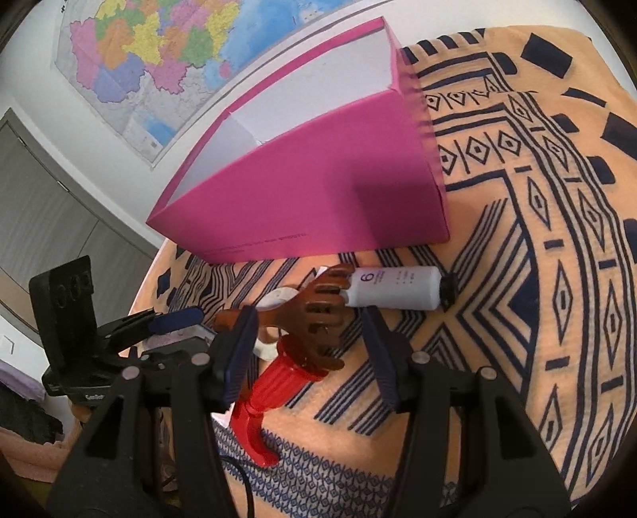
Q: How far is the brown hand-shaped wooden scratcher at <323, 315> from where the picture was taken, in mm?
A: 133
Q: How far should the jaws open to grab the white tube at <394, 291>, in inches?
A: 0.9
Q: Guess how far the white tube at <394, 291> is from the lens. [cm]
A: 12.5
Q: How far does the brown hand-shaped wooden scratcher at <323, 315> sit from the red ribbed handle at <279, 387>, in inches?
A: 2.0
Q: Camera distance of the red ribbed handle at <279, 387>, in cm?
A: 12.8
